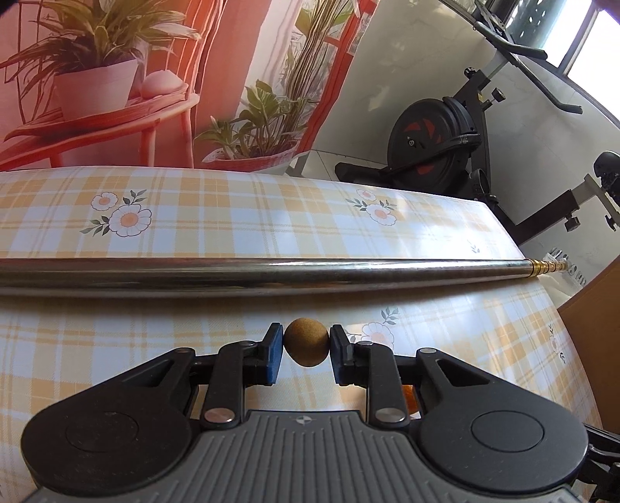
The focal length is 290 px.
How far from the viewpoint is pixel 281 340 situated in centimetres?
12.8

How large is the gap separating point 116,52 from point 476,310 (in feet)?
1.82

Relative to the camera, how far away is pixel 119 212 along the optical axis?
7.91 inches

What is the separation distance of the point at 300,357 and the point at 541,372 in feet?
1.03

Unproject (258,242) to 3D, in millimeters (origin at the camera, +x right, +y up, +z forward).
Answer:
(-37, 16, 230)

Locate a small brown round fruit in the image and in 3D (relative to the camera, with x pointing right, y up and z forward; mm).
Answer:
(306, 341), at (1, -36, 127)

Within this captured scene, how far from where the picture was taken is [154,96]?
36.5 cm

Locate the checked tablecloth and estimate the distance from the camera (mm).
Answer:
[233,201], 251 mm

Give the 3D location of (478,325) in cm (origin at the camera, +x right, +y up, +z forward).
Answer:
(17.6, -6.5, 25.0)

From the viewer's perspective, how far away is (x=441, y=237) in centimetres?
32.7

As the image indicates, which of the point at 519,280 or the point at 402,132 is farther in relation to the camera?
the point at 402,132

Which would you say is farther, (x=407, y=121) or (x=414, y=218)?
(x=407, y=121)

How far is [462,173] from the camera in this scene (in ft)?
2.89

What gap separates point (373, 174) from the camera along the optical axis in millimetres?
1212

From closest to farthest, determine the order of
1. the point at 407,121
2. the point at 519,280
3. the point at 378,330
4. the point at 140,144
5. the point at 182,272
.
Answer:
the point at 182,272, the point at 378,330, the point at 519,280, the point at 140,144, the point at 407,121

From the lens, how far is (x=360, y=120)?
1.19m

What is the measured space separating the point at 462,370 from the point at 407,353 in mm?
136

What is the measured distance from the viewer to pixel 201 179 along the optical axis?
0.26m

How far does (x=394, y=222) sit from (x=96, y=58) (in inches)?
17.78
